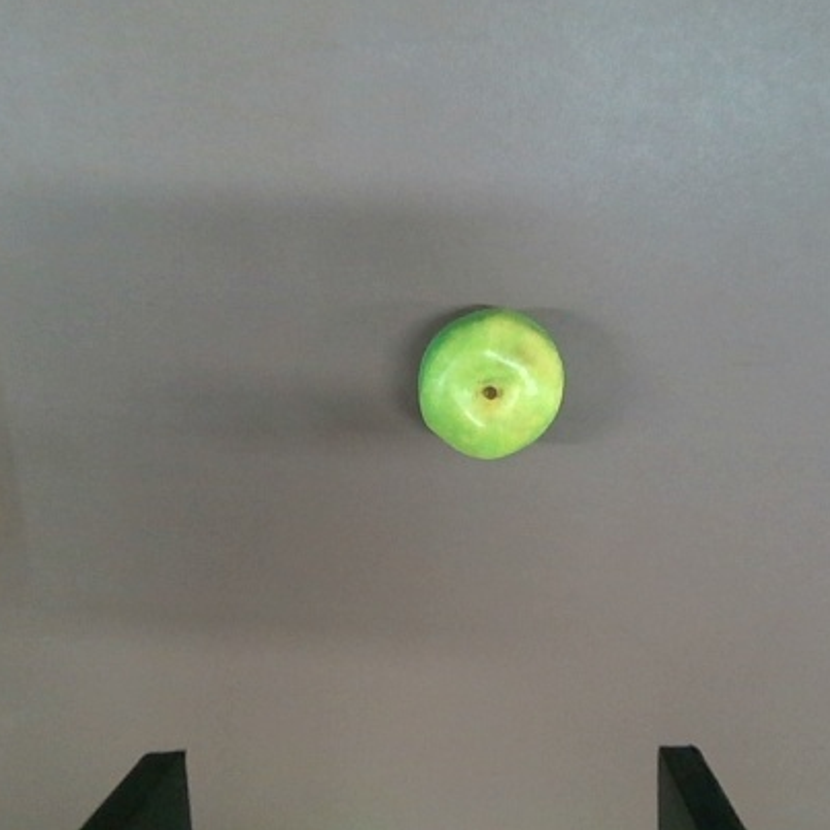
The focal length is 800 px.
[request] If the hand keeps moving straight where it points, how far until the fingertips are level with the apple at (493,367) (centimetres)?
[reply] 26.0
[request] The gripper must shift which way to line up with the apple at (493,367), left or right?
[reply] right
[request] As seen by the hand camera, should the hand move up or down to line up on the apple at (493,367)?
[reply] up
